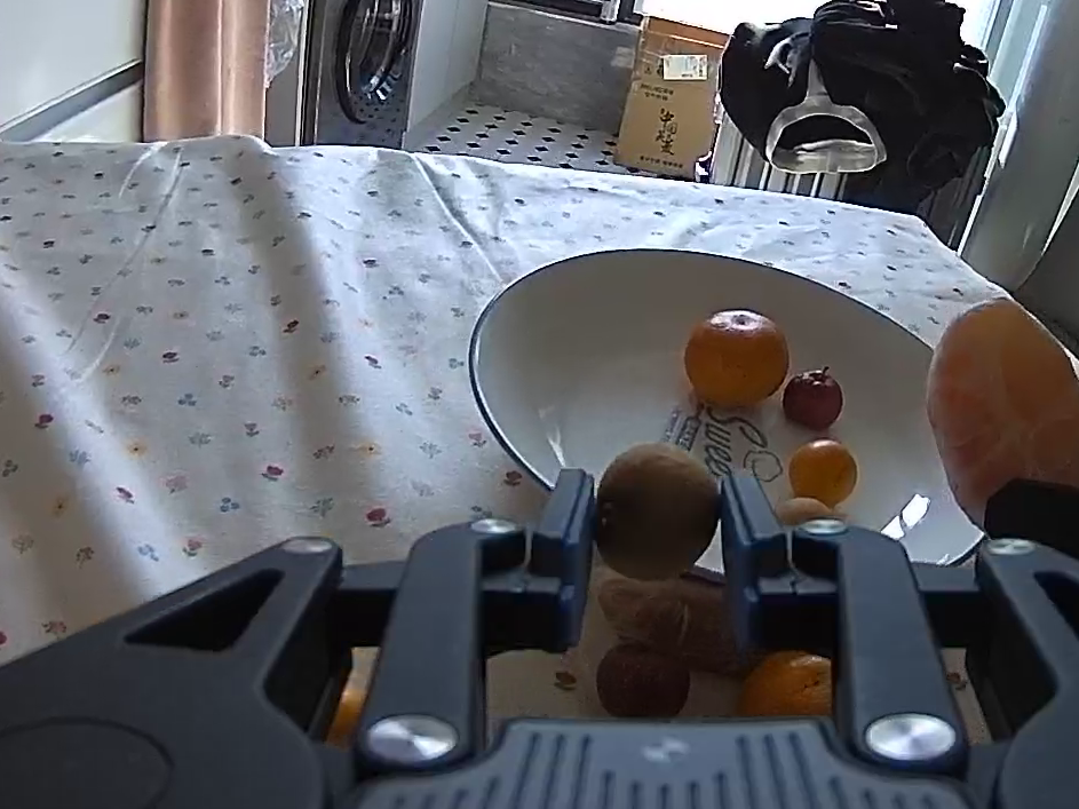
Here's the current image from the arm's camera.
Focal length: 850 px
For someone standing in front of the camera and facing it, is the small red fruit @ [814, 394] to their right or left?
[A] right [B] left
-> [B] left
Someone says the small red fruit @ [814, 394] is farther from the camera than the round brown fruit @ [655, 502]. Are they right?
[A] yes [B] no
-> [A] yes
